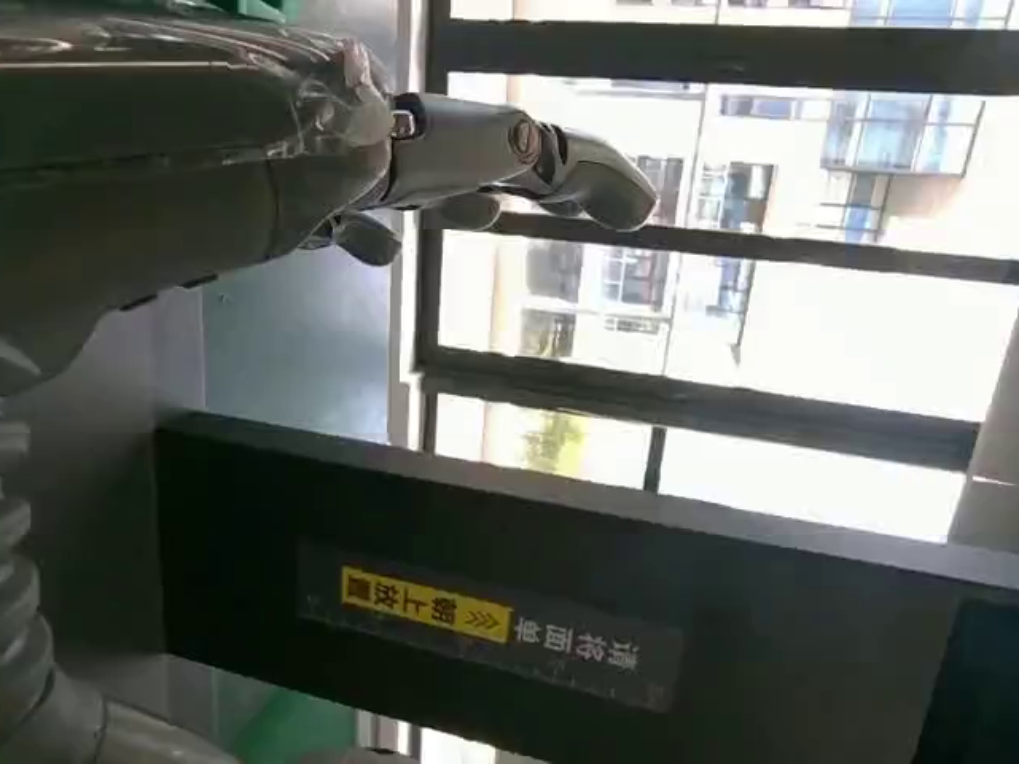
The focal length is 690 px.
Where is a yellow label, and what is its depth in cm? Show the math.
Pixel: (398, 597)
Edges: (341, 583), (509, 626)
Apparent size = √((509 - 341)² + (626 - 583)²) = 173 px
Actual size ≈ 8.9 cm
Distance from the camera = focal length · actual size / apparent size = 690 · 8.9 / 173 = 35.5 cm
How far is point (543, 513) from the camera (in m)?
0.310
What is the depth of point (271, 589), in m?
0.364
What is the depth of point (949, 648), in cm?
26.5
